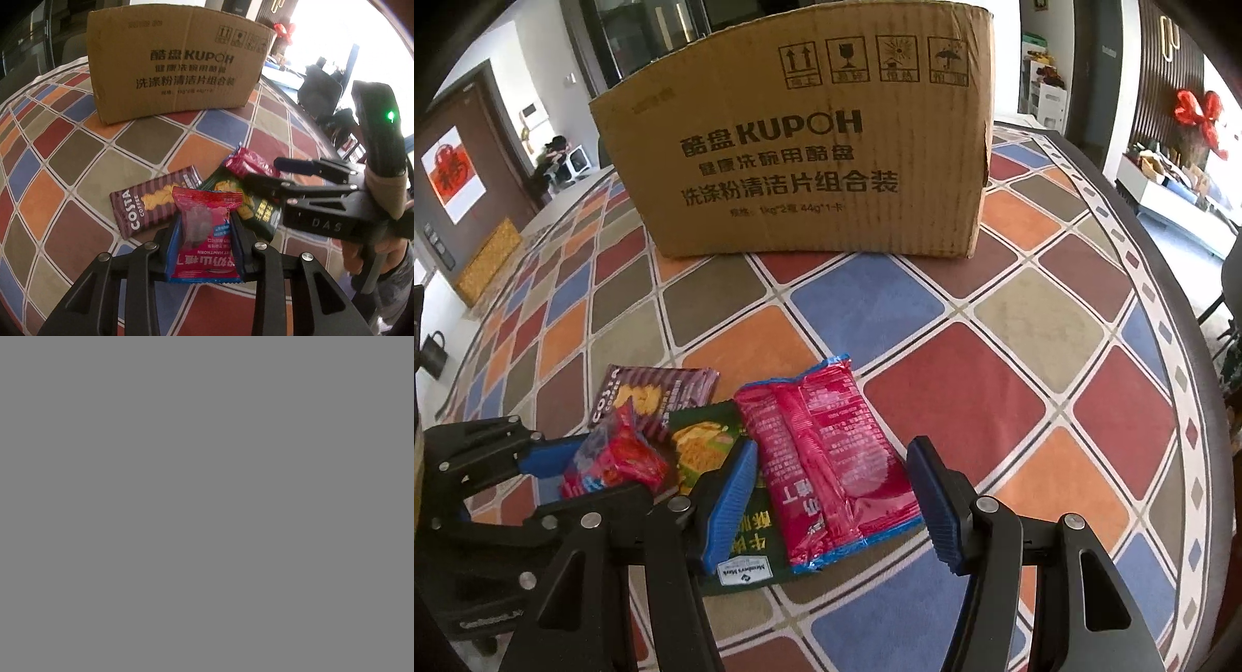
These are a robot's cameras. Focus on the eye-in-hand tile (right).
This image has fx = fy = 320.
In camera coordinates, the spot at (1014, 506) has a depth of 106 mm.
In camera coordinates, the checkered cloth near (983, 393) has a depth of 135 mm.
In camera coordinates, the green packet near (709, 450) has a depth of 123 mm.
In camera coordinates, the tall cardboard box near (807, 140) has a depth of 131 mm.
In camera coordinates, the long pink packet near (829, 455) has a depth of 116 mm.
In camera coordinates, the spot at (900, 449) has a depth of 128 mm.
